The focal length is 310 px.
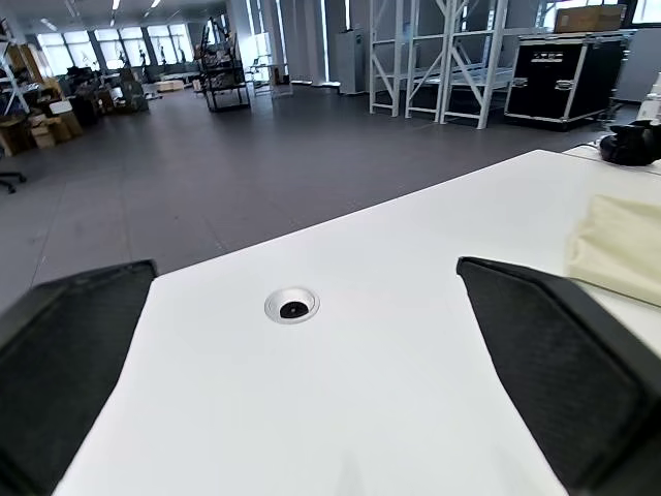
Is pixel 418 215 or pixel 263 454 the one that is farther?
pixel 418 215

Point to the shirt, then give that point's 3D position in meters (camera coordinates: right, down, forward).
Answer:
(620,243), at (0.406, -0.027, 0.436)

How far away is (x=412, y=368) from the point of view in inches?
11.01

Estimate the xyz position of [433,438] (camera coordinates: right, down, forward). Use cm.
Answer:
(7.5, 12.8, 22.7)

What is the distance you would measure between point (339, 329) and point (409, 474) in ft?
0.474

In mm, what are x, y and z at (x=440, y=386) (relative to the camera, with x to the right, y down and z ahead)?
(93, 104, 262)

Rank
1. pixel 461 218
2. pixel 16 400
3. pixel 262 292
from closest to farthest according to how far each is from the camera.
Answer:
pixel 16 400, pixel 262 292, pixel 461 218

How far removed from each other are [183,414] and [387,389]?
17.1 cm

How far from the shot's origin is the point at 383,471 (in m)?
0.212

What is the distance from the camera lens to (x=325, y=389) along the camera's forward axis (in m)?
0.268

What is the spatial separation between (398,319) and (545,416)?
0.897ft

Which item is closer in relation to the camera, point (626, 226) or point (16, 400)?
point (16, 400)

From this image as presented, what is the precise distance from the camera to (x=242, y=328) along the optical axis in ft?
1.112

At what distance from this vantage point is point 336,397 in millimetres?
261

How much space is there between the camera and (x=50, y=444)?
5.7 centimetres

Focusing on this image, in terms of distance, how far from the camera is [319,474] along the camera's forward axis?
21.4 cm

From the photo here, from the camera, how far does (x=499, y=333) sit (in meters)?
0.080

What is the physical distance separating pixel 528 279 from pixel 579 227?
539 millimetres
